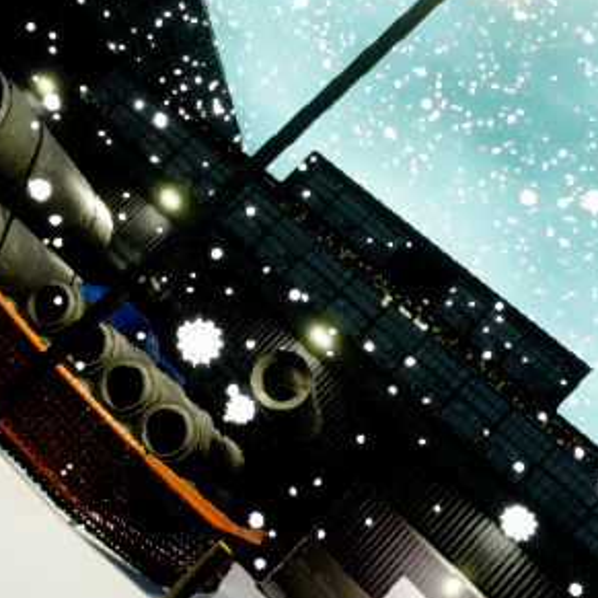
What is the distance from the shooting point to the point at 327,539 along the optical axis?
1741 centimetres

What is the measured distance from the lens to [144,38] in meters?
30.5

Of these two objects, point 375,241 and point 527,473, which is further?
point 375,241

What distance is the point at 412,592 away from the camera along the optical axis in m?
16.9

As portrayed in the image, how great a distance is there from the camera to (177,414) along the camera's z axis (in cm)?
1136

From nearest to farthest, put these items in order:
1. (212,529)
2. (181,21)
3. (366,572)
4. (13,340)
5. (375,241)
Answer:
(13,340) → (212,529) → (366,572) → (375,241) → (181,21)

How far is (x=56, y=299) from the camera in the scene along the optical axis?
11.4m

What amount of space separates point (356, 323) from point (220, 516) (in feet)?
29.8

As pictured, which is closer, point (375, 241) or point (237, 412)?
point (237, 412)

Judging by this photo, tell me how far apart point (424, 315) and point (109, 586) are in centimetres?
1156

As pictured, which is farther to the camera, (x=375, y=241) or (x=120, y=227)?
(x=375, y=241)

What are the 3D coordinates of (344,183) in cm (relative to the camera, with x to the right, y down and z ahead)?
(139, -379, 2191)

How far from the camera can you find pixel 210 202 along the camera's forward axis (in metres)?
8.07

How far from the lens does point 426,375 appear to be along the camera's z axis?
55.1ft

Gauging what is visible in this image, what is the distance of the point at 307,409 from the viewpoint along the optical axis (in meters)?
12.3

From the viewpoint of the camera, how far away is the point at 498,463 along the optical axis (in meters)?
16.0

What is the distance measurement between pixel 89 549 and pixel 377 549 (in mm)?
11142

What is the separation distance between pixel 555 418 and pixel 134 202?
40.9 feet

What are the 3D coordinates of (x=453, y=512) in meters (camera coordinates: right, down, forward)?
(3.49, 4.96, 15.59)

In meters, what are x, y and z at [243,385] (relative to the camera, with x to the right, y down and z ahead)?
(-1.51, 2.25, 17.00)

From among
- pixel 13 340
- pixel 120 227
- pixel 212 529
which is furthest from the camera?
pixel 120 227

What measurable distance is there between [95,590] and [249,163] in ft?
17.2

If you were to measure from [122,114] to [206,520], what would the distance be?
1473 cm
